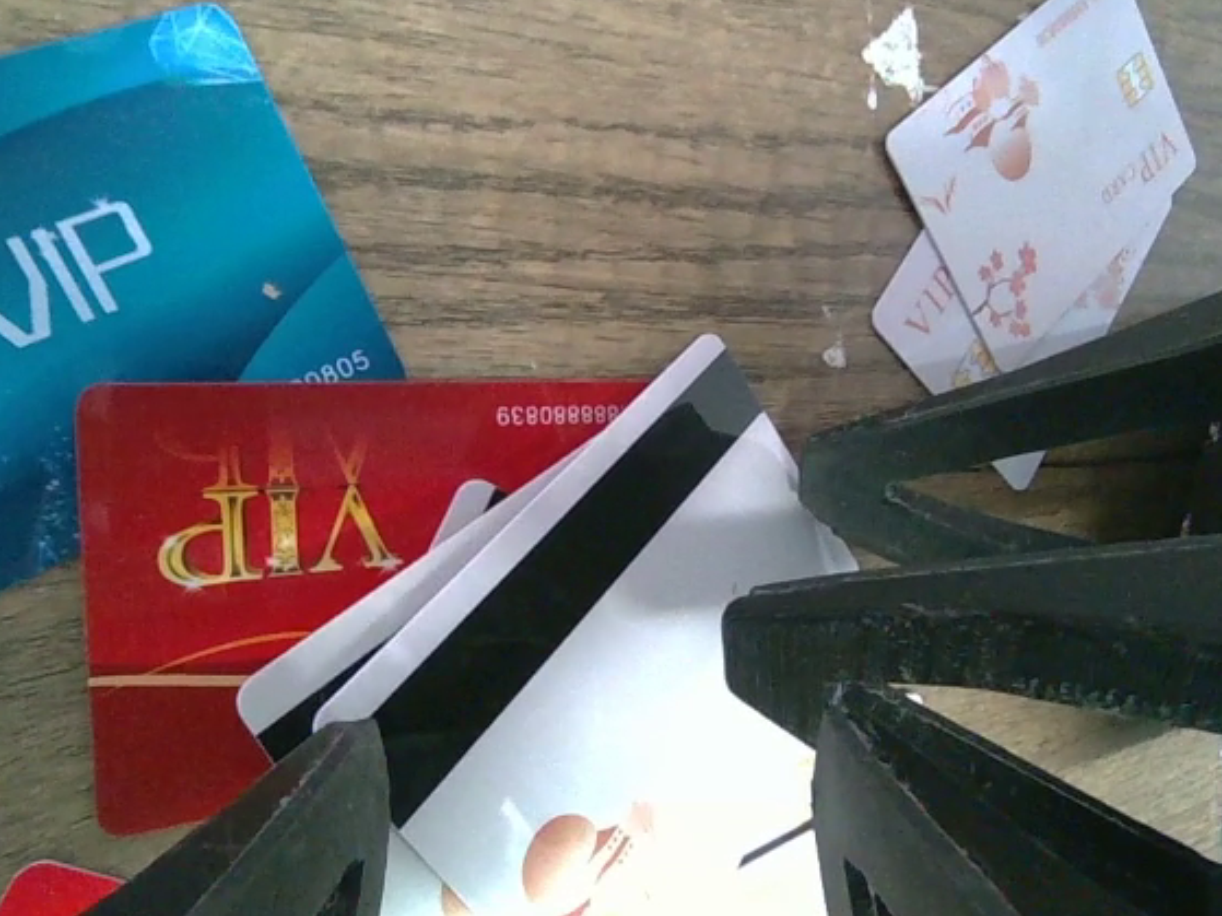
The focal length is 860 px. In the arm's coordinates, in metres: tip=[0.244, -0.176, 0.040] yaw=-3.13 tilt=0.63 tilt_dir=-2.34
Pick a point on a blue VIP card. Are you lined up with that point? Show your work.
Blue VIP card: at (110, 217)
Where the gripper would land, going straight down: (509, 703)
Error right in the image ≈ -0.048 m
Error up in the image ≈ 0.064 m
Image right, in the arm's axes = (cos(yaw), sin(yaw)) = (cos(-3.13), sin(-3.13)) = (-1.000, -0.012)
Image up, in the arm's axes = (-sin(yaw), cos(yaw)) = (0.012, -1.000)
Move = error right * image right + error up * image up = -0.048 * (-1.000, -0.012) + 0.064 * (0.012, -1.000) = (0.049, -0.063) m
Target = tip + move = (0.244, -0.176) + (0.049, -0.063) = (0.293, -0.239) m
Distance to move = sqrt(0.049^2 + (-0.063)^2) = 0.080 m
Lined up (within 0.02 m)? 0.080 >= 0.02, so no
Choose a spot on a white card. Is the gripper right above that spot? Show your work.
White card: at (921, 318)
Where the gripper would land, going straight down: (509, 703)
Error right in the image ≈ 0.086 m
Error up in the image ≈ 0.060 m
Image right, in the arm's axes = (cos(yaw), sin(yaw)) = (cos(-3.13), sin(-3.13)) = (-1.000, -0.012)
Image up, in the arm's axes = (-sin(yaw), cos(yaw)) = (0.012, -1.000)
Move = error right * image right + error up * image up = 0.086 * (-1.000, -0.012) + 0.060 * (0.012, -1.000) = (-0.085, -0.061) m
Target = tip + move = (0.244, -0.176) + (-0.085, -0.061) = (0.159, -0.237) m
Distance to move = sqrt((-0.085)^2 + (-0.061)^2) = 0.105 m
Lined up (within 0.02 m)? 0.105 >= 0.02, so no
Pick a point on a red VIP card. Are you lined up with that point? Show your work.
Red VIP card: at (250, 508)
Where the gripper would land, going straight down: (509, 703)
Error right in the image ≈ -0.033 m
Error up in the image ≈ 0.028 m
Image right, in the arm's axes = (cos(yaw), sin(yaw)) = (cos(-3.13), sin(-3.13)) = (-1.000, -0.012)
Image up, in the arm's axes = (-sin(yaw), cos(yaw)) = (0.012, -1.000)
Move = error right * image right + error up * image up = -0.033 * (-1.000, -0.012) + 0.028 * (0.012, -1.000) = (0.033, -0.028) m
Target = tip + move = (0.244, -0.176) + (0.033, -0.028) = (0.277, -0.204) m
Distance to move = sqrt(0.033^2 + (-0.028)^2) = 0.043 m
Lined up (within 0.02 m)? 0.043 >= 0.02, so no
